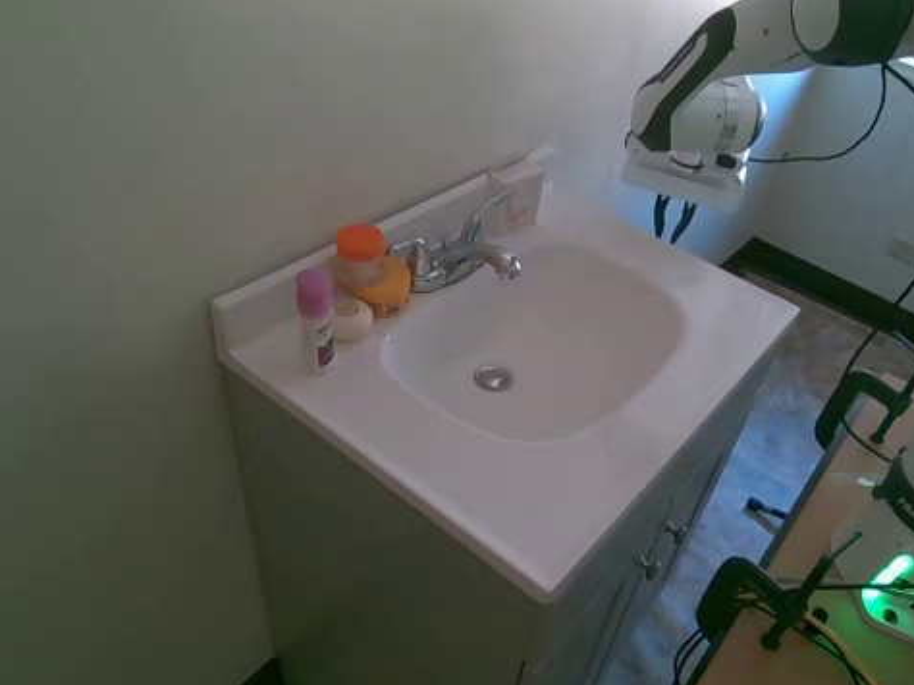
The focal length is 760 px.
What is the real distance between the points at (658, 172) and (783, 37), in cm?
40.2
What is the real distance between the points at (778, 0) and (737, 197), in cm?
40.9
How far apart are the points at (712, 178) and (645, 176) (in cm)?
10.7
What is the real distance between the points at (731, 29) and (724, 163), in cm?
31.6
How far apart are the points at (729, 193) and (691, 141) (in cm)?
19.2
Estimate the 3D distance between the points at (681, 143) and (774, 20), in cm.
23.0
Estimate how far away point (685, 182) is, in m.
1.21
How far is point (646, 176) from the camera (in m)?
1.23
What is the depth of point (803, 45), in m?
0.82
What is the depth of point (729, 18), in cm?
85.3
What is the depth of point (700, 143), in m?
1.04
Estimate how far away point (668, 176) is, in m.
1.22
